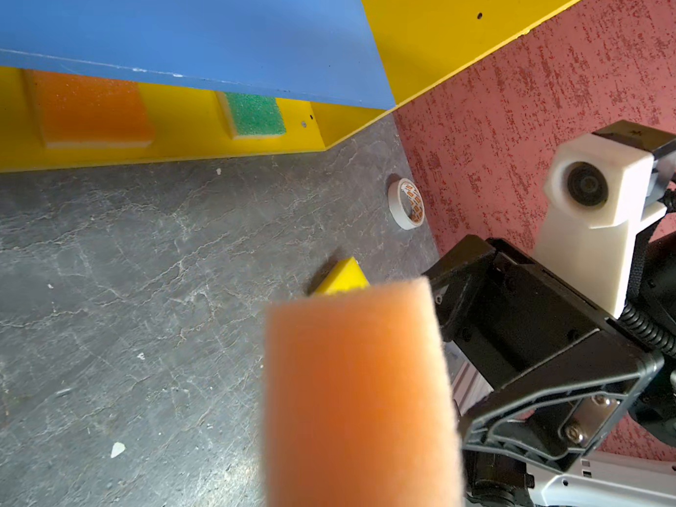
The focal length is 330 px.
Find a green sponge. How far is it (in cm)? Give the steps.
Location: (253, 114)
Endpoints: (224, 115), (281, 115)
Size in the image = 281 - 224 = 57 px
Actual size: about 6.8 cm
Distance from the camera = focal length * actual size / size in the image = 330 * 6.8 / 57 = 39.4 cm
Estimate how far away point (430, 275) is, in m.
0.176
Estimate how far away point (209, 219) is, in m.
0.344
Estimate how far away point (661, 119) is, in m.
0.543
